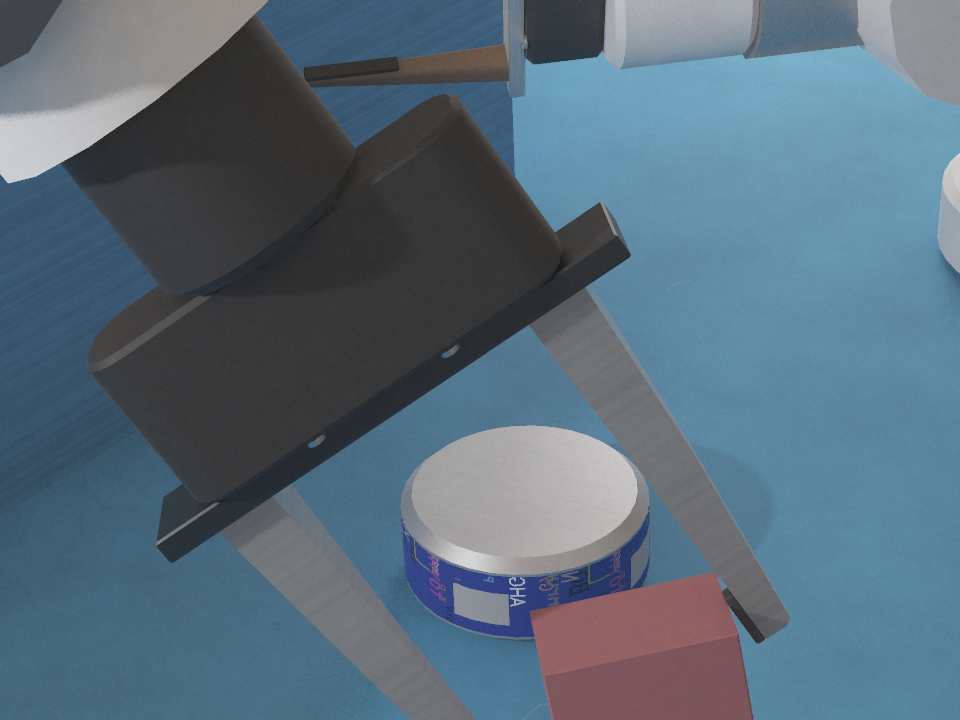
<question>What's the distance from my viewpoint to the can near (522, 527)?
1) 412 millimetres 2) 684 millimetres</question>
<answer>2) 684 millimetres</answer>
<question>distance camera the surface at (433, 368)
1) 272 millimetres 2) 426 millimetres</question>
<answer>2) 426 millimetres</answer>
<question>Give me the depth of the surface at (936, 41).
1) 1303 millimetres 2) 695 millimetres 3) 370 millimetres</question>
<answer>2) 695 millimetres</answer>
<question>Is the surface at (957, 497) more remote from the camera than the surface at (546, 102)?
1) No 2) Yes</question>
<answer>1) No</answer>
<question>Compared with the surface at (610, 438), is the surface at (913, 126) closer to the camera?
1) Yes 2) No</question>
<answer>2) No</answer>
